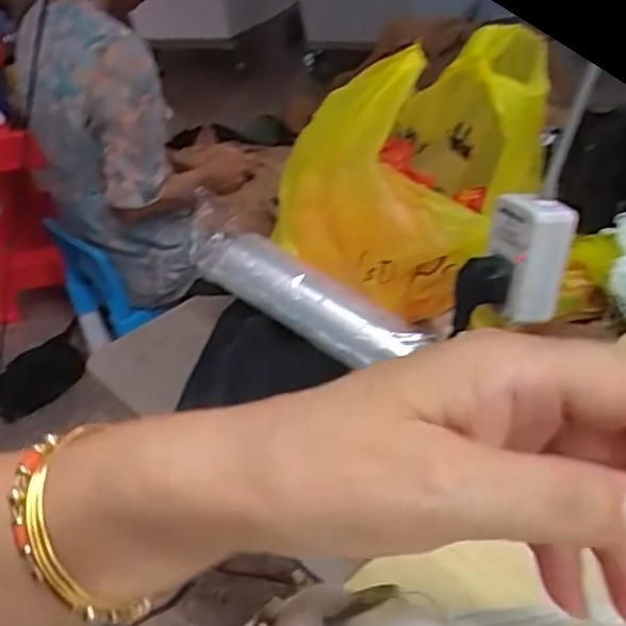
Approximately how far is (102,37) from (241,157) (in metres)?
0.388

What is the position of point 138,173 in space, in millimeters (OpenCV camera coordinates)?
(-292, -235, 1119)

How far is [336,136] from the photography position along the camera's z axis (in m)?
0.690

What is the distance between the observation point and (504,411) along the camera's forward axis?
16.6 centimetres

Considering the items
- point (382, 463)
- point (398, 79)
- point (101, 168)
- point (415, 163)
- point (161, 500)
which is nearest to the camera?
point (382, 463)

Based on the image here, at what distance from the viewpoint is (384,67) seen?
0.650 meters

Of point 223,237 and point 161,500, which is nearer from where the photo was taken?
point 161,500

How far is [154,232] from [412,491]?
1143mm

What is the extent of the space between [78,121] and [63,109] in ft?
0.265

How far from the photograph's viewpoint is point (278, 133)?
99.79 inches

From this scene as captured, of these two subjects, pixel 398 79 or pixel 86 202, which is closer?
pixel 398 79

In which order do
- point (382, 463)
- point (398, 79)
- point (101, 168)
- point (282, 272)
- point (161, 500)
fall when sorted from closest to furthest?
1. point (382, 463)
2. point (161, 500)
3. point (398, 79)
4. point (282, 272)
5. point (101, 168)

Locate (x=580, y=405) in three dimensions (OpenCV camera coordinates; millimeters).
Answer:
(68, 24, 171)

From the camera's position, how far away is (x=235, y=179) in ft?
4.430

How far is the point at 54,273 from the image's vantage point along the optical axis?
1.581 meters

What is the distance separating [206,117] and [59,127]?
1.763 metres

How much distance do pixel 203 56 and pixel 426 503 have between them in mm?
2697

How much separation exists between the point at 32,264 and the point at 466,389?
64.05 inches

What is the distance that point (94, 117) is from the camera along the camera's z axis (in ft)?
3.638

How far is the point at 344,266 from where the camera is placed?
0.682m

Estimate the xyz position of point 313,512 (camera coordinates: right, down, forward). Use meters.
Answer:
(0.000, 0.048, 0.161)

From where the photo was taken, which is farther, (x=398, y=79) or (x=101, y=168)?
(x=101, y=168)

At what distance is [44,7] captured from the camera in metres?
1.118
